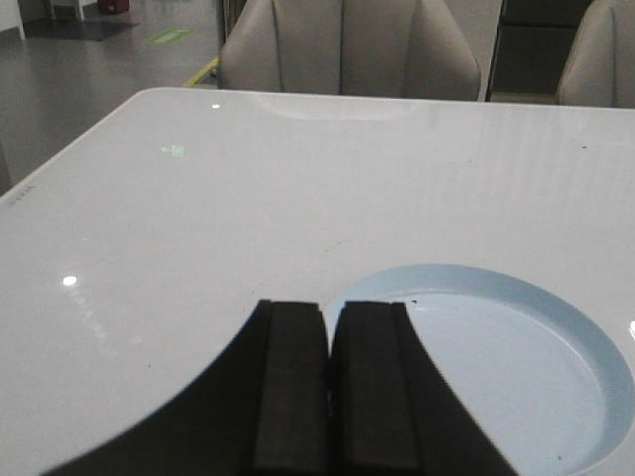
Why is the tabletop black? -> The tabletop isn't black; it's white or pale grey.
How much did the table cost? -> Can't tell from the photo
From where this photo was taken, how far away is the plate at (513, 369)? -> 35.4 cm
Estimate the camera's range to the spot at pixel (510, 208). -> 54.9 cm
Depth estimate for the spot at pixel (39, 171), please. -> 60.6 cm
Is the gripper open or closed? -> Closed, or nearly so
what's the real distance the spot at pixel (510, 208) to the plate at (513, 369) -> 23.4 cm
